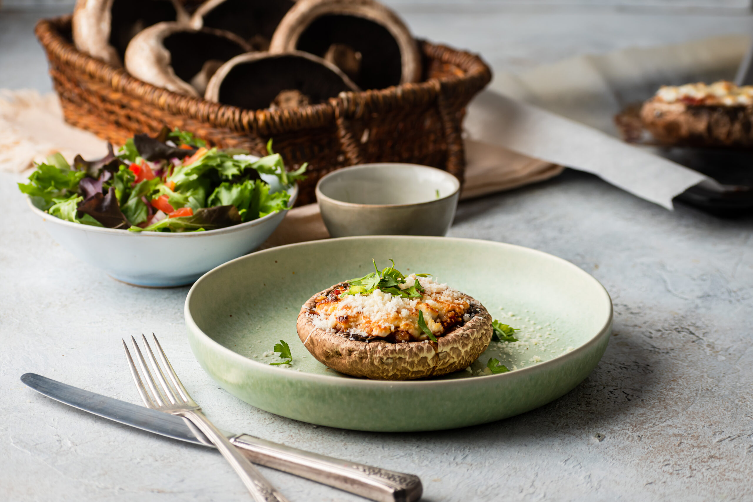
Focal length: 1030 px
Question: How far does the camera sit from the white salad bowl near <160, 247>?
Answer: 62.1 cm

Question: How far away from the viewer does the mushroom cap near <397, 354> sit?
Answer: 50.5 cm

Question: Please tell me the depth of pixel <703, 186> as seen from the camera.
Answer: 81.7 cm

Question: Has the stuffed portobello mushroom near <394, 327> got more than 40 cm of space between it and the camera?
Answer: Yes

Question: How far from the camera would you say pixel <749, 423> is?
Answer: 52.8 cm

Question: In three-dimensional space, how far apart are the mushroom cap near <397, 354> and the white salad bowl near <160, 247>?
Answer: 18.9 cm

